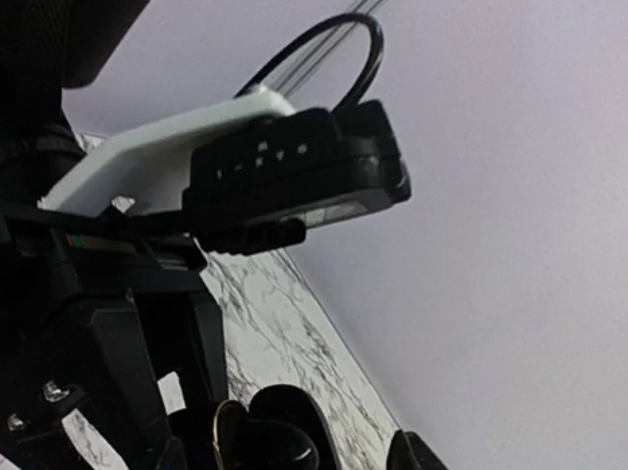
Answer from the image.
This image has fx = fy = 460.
### Find the distance between the spot at pixel (230,403) and the camera. Answer in a sentence.
I'd estimate 4.7 inches.

### distance camera the spot at pixel (523,297)
Answer in a sentence.
The spot at pixel (523,297) sits about 26.5 inches away.

### Depth check: which is nearer the camera, the spot at pixel (222,143) or the spot at pixel (491,163)? Answer in a sentence.
The spot at pixel (222,143) is in front.

### Can you tell if the spot at pixel (308,98) is more than 70 inches away from the camera? True or false?
False.

### Estimate the camera's range to the spot at pixel (113,211). Tell me briefly.
Looks like 5.0 inches.

### How far from the camera would you say the spot at pixel (517,271) is? Answer in a sentence.
I'd estimate 26.8 inches.

